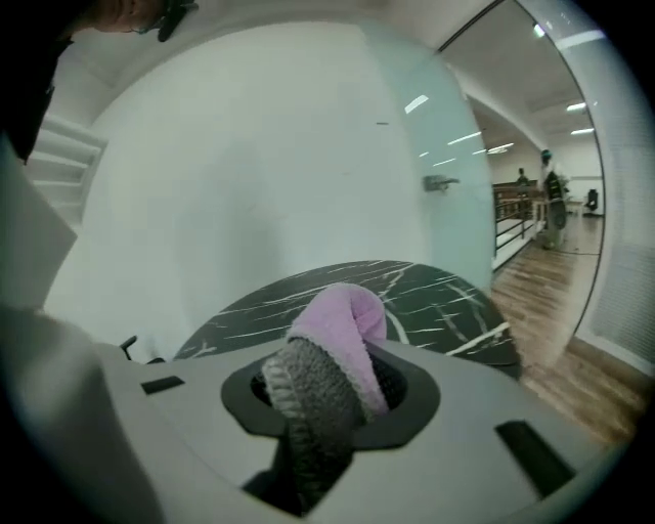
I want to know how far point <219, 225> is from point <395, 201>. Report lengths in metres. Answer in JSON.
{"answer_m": 0.879}
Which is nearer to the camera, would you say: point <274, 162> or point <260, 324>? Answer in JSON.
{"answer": "point <260, 324>"}
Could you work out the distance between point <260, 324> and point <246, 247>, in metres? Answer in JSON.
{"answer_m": 0.429}
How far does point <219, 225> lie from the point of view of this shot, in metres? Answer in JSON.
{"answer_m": 0.624}
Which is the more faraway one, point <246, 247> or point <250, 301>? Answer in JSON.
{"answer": "point <246, 247>"}
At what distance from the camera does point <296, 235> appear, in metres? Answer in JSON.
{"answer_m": 0.699}
